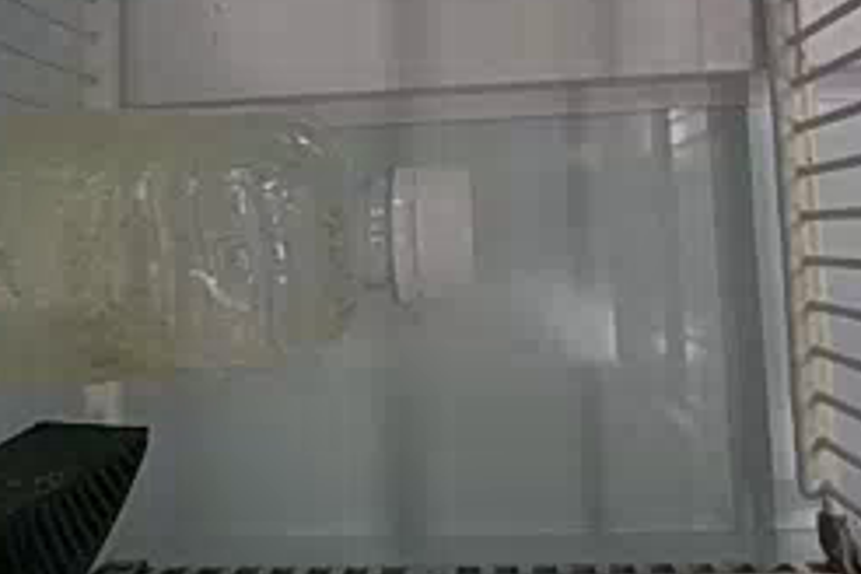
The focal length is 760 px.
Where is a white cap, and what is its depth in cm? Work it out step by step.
Position in the image: (432, 190)
Edge pixels: (432, 169), (432, 295)
Span in the image = 295 - 169 = 126 px
Real span: about 2.7 cm
Depth = focal length * real span / span in the image = 760 * 2.7 / 126 = 16.3 cm
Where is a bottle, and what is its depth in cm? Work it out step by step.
Position in the image: (85, 246)
Edge pixels: (129, 115), (139, 377)
Span in the image = sqrt((139 - 129)^2 + (377 - 115)^2) = 262 px
Real span: about 5.7 cm
Depth = focal length * real span / span in the image = 760 * 5.7 / 262 = 16.5 cm
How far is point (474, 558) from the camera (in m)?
0.295
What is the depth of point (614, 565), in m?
0.281
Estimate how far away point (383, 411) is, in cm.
32.9
